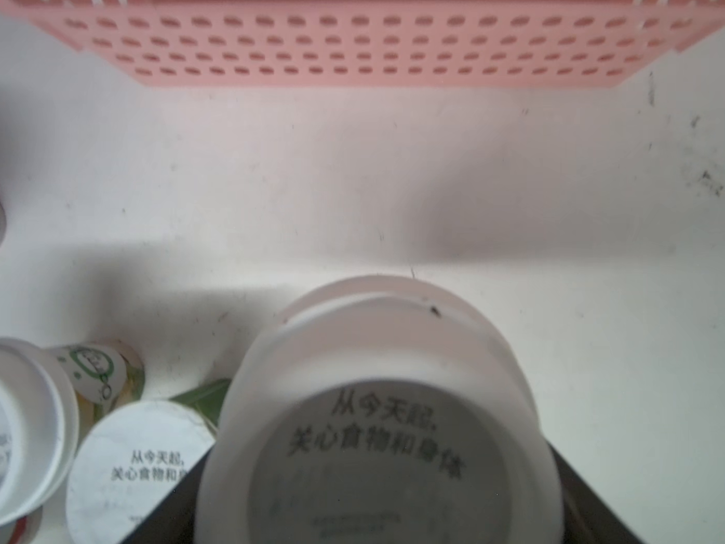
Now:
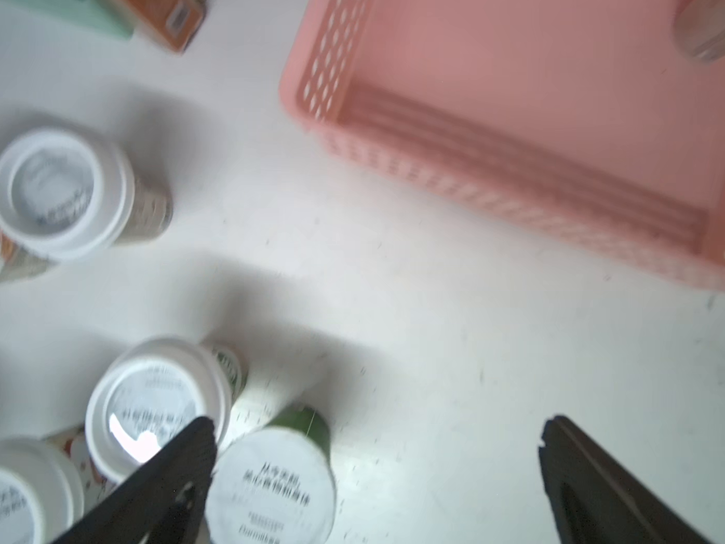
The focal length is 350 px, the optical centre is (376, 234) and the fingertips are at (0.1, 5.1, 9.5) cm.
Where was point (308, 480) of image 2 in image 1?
[189, 451]
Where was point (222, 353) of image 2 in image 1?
[85, 348]
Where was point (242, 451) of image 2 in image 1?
[99, 446]
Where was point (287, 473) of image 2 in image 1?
[165, 453]
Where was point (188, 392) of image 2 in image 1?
out of view
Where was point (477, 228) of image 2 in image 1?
[359, 109]
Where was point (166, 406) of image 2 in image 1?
out of view
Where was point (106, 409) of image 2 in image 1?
out of view
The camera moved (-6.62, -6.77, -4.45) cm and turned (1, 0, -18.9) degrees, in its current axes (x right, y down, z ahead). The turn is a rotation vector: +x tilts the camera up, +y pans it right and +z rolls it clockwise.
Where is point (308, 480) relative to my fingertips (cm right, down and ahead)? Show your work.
In image 1: (189, 451)
Lens distortion: small
With the camera's turn undone = (189, 451) rotated by (-1, 0, 18.9) degrees = (125, 386)
Shift in x = 125 − 308 = -183 px
Pixels from centre = 125 − 376 = -251 px
Depth = (focal length × move right − pixels from centre × move ahead) / shift = (350 × (-6.62) − (-251) × (-4.45)) / (-183) = (-2317 − 1116.95) / (-183) = -3433.95 / (-183) = 18.8 cm
Right of the camera ≈ -3.7 cm
Down from the camera ≈ 12.4 cm
Offset = (right, down, depth) − fingertips = (-3.7, 12.4, 18.8) − (0.1, 5.1, 9.5) = (-3.8, 7.3, 9.3) cm
Would closing now pinch that exact spot? no
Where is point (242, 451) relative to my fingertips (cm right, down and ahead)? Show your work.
In image 1: (99, 446)
Lens distortion: small
With the camera's turn undone = (99, 446) rotated by (-1, 0, 18.9) degrees = (42, 352)
Shift in x = 42 − 242 = -200 px
Pixels from centre = 42 − 376 = -334 px
Depth = (focal length × move right − pixels from centre × move ahead) / shift = (350 × (-6.62) − (-334) × (-4.45)) / (-200) = (-2317 − 1486.3) / (-200) = -3803.3 / (-200) = 19.0 cm
Right of the camera ≈ -7.3 cm
Down from the camera ≈ 11.0 cm
Offset = (right, down, depth) − fingertips = (-7.3, 11.0, 19.0) − (0.1, 5.1, 9.5) = (-7.4, 5.9, 9.5) cm
Would closing now pinch that exact spot? no
